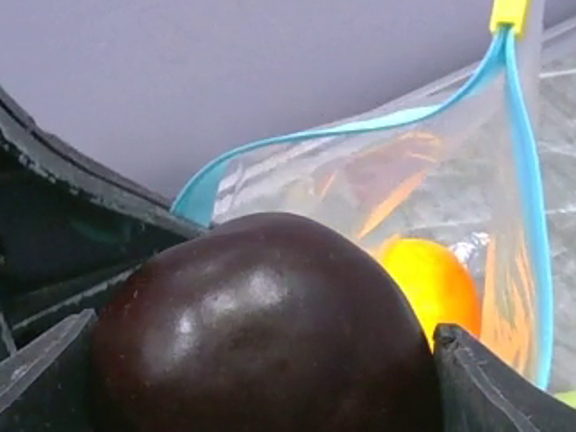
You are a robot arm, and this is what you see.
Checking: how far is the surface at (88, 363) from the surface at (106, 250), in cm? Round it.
8 centimetres
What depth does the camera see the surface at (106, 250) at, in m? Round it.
0.21 metres
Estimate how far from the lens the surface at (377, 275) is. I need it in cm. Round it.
14 centimetres
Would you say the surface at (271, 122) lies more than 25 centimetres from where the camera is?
yes
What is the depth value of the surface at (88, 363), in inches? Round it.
5 inches
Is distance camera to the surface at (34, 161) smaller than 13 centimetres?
no
